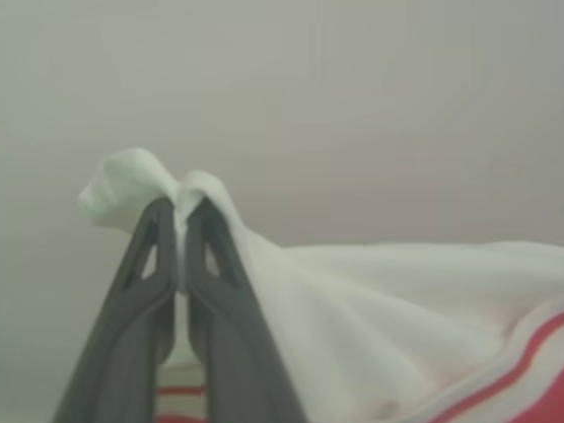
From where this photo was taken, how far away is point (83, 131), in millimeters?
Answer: 277
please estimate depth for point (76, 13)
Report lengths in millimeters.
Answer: 242
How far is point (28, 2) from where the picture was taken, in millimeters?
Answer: 235
